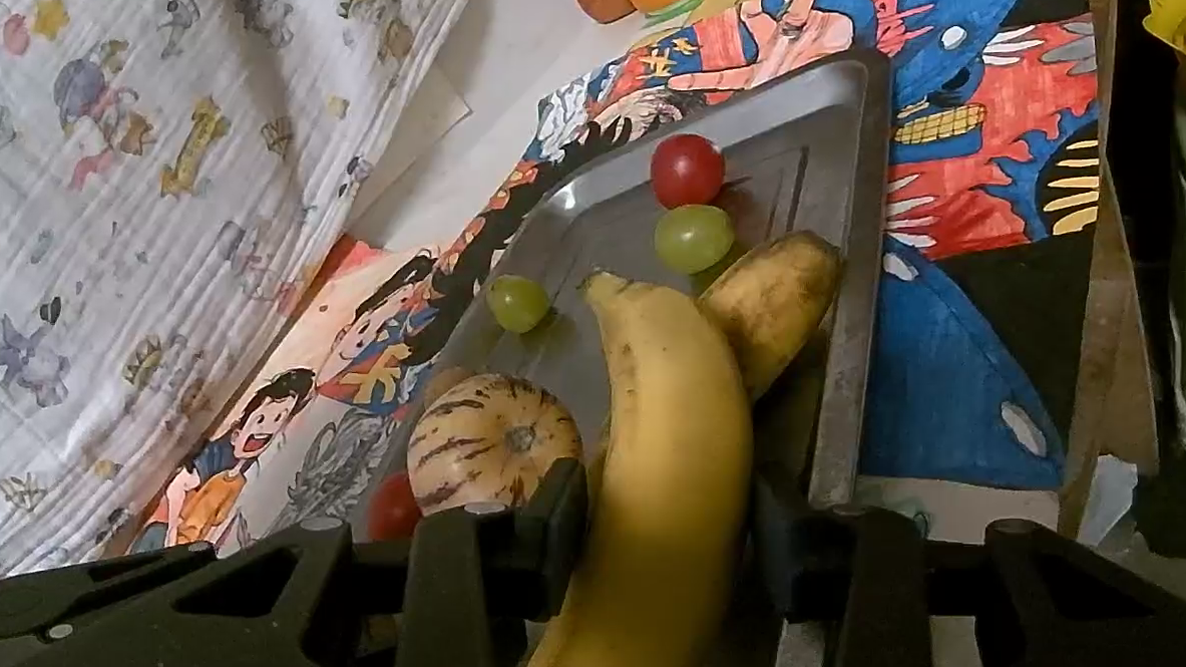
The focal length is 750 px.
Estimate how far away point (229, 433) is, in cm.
44.8
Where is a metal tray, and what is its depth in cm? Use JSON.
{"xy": [804, 143], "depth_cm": 28.7}
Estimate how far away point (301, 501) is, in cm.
32.1
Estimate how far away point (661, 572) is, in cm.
11.2
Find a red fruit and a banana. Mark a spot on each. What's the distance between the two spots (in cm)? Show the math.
Red fruit: pixel (687, 167), depth: about 28.9 cm
Banana: pixel (770, 298), depth: about 18.9 cm
Offset across the image: about 5.4 cm
Depth offset = 28.9 - 18.9 = 10.0 cm
Total distance = sqrt(offset across the image^2 + depth offset^2) = sqrt(5.4^2 + 10.0^2) = 11.4 cm
